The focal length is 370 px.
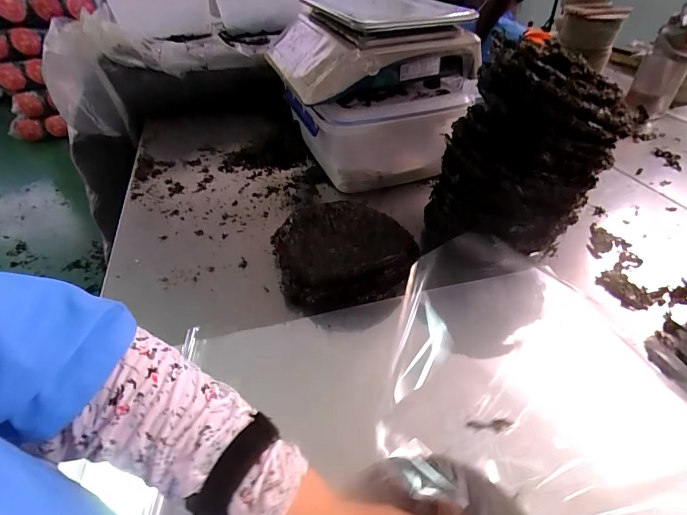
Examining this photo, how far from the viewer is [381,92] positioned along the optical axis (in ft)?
2.44

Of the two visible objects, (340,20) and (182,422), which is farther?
(340,20)

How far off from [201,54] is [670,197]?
1.18m

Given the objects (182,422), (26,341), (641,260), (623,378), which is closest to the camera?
(26,341)

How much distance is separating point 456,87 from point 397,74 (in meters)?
0.15

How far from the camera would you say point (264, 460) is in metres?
0.24

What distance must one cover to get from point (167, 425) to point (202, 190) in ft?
2.05

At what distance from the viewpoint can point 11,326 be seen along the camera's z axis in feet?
0.68

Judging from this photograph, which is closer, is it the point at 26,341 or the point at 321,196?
the point at 26,341

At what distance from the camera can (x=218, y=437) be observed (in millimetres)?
245

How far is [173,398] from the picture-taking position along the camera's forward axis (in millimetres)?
249

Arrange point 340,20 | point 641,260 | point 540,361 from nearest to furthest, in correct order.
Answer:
point 540,361 → point 641,260 → point 340,20

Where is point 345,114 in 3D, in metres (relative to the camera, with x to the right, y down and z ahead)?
(0.004, -0.250, 0.651)

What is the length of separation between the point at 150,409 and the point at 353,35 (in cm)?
64.1

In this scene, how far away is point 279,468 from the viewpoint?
9.66 inches

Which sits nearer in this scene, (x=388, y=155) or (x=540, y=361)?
(x=540, y=361)

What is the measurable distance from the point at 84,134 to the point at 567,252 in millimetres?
1333

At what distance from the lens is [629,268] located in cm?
57.6

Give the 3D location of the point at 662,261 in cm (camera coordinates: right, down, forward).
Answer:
(50.4, 0.6, 58.7)

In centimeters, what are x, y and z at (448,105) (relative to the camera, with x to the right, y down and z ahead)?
(19.6, -28.4, 69.5)

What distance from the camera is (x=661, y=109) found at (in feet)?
3.26

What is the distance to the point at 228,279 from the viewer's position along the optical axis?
57.8 centimetres

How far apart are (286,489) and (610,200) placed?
0.79 meters
